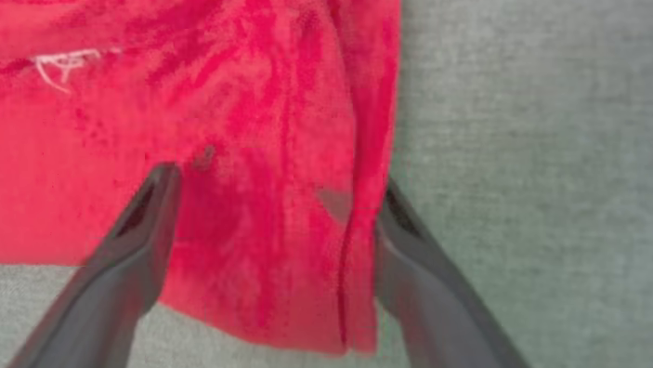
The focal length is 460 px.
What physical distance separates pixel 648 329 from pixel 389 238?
2.37 inches

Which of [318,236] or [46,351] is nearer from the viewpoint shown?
[46,351]

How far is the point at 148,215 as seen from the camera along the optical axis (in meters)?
0.09

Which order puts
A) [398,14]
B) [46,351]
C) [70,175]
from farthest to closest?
[70,175] > [398,14] > [46,351]

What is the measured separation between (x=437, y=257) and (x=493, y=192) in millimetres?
29

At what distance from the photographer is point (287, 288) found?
114mm

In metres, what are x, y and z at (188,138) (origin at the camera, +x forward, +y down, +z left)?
(0.115, -0.012, 0.036)

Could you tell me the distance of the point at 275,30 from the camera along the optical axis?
101 millimetres

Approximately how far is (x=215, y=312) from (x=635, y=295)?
0.10 meters

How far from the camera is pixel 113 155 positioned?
0.12 metres

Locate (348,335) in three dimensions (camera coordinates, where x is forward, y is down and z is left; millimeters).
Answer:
(115, 37, -5)

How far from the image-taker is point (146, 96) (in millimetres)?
115

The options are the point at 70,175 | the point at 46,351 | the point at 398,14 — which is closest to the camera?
the point at 46,351

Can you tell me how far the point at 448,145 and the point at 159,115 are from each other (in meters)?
0.07

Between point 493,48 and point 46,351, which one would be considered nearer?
point 46,351

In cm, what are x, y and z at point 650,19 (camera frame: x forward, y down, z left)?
(9.7, -3.3, -6.5)

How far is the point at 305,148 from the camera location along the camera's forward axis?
105 mm

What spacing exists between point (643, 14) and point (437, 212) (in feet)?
0.19

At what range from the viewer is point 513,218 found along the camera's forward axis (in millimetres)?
104

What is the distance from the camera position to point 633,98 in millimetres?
99

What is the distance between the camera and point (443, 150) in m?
0.10

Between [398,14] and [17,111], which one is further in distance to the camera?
[17,111]
